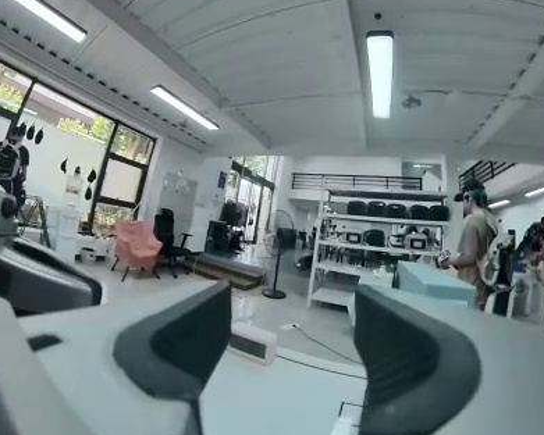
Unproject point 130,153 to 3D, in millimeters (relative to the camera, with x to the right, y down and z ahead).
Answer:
(-2857, -1182, 3696)

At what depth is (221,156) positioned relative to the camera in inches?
189.61

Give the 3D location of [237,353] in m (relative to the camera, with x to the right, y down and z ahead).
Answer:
(-0.099, 0.373, 0.539)

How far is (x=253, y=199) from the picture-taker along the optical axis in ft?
16.531

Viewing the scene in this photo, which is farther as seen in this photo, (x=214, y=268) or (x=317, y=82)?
(x=214, y=268)

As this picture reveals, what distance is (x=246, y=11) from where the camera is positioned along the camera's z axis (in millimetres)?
1286

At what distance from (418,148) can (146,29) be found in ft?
13.611

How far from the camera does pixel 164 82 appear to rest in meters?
2.500

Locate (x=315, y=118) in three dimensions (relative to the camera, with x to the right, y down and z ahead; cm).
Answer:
(65.2, -152.1, 296.0)

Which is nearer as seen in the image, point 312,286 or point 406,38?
point 406,38

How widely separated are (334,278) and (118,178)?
4630mm

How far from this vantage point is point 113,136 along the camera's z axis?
10.861 feet

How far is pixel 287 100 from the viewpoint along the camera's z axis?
8.549 feet

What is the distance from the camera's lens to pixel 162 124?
382.4 cm

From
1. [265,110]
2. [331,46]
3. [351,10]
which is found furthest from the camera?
[265,110]

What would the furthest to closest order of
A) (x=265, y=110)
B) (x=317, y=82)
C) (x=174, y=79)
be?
(x=265, y=110)
(x=174, y=79)
(x=317, y=82)

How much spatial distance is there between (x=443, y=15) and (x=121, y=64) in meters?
3.672

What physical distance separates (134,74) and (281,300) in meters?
3.997

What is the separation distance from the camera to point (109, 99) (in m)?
2.765

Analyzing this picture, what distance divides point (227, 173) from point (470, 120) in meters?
4.983

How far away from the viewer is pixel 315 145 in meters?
3.778

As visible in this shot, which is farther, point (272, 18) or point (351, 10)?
point (272, 18)

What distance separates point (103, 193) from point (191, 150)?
2.128 meters
